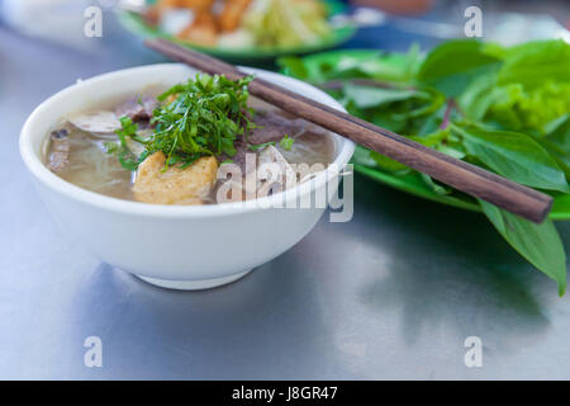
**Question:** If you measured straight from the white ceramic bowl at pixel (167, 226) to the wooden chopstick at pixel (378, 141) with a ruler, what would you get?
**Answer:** I'd say 11.7cm.

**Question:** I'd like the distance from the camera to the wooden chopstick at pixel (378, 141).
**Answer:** It's roughly 39.6cm from the lens.

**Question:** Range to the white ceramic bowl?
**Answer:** 34.9cm or so.

